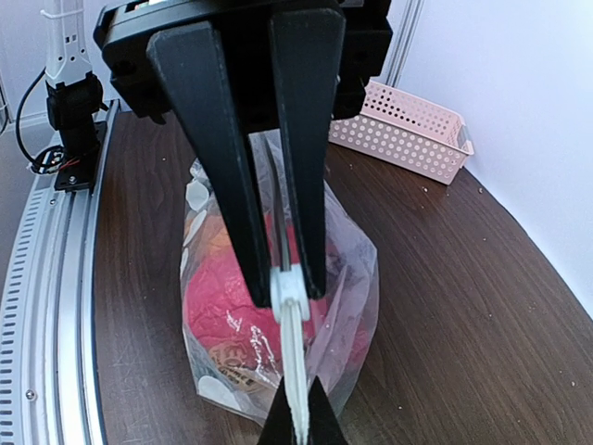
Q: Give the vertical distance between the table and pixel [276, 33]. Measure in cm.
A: 27.9 cm
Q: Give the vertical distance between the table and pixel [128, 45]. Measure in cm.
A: 27.3 cm
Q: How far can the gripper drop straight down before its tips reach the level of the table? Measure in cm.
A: 19.3 cm
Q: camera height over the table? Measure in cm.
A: 29.5 cm
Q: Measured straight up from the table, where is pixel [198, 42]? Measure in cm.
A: 27.5 cm
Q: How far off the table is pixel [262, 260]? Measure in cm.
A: 23.2 cm
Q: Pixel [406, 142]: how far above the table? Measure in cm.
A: 5.7 cm
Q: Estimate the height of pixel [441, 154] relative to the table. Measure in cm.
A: 6.1 cm
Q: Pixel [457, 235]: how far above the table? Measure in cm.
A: 0.0 cm
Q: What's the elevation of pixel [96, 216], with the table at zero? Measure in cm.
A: 0.0 cm
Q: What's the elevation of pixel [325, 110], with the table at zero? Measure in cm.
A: 26.4 cm
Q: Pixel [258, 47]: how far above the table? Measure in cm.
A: 27.1 cm
